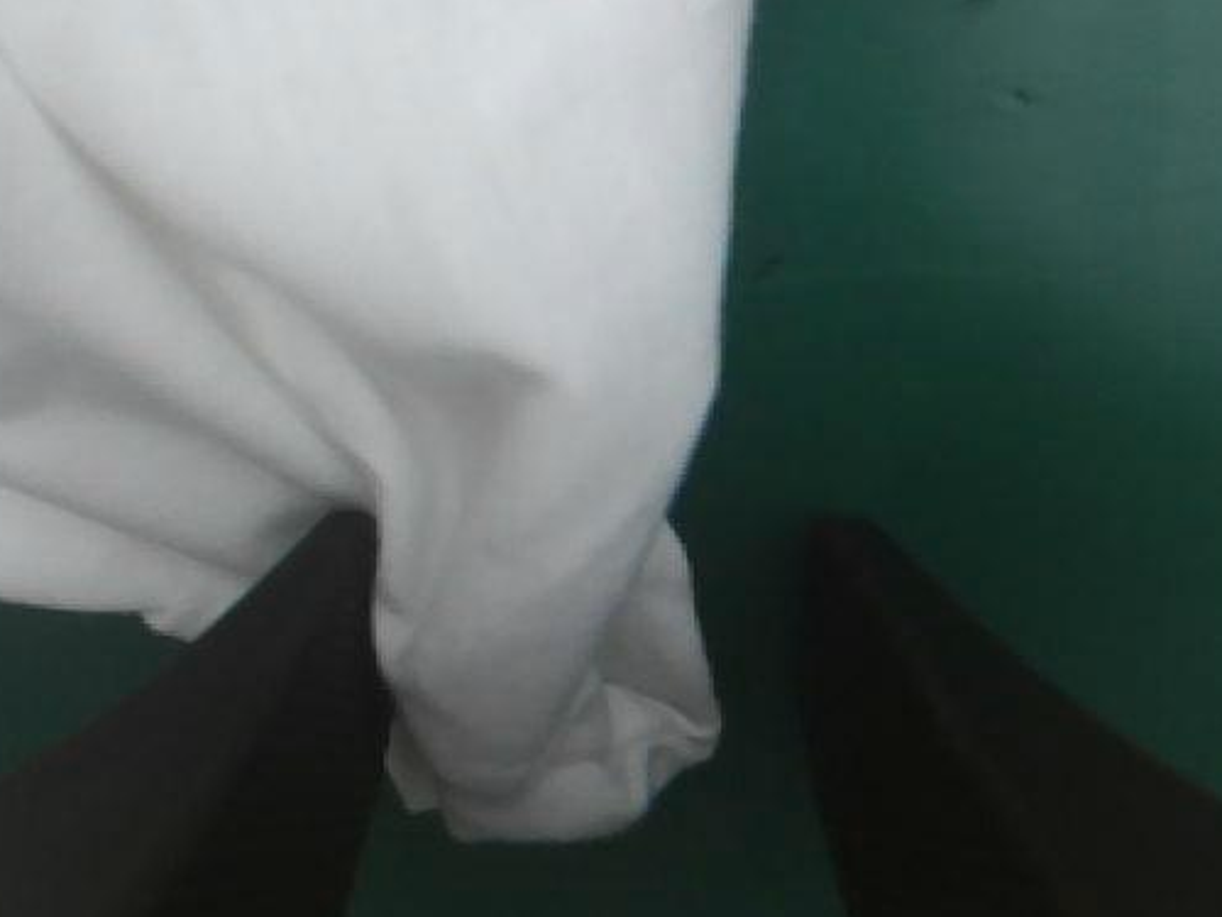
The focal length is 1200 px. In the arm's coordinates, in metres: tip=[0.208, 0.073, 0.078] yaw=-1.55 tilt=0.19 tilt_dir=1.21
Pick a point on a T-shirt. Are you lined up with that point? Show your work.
T-shirt: at (299, 123)
Where the gripper would land: (599, 603)
Offset right in the image ~ -0.023 m
Offset up in the image ~ 0.050 m
Image right, in the arm's axes = (cos(yaw), sin(yaw)) = (cos(-1.55), sin(-1.55)) = (0.021, -1.000)
Image up, in the arm's axes = (-sin(yaw), cos(yaw)) = (1.000, 0.021)
Move = offset right * image right + offset up * image up = -0.023 * (0.021, -1.000) + 0.050 * (1.000, 0.021) = (0.050, 0.024) m
New position = tip + move = (0.208, 0.073) + (0.050, 0.024) = (0.258, 0.097) m
Distance to move = sqrt(0.050**2 + 0.024**2) = 0.055 m
Lined up (within 0.02 m)? 0.055 >= 0.02, so no
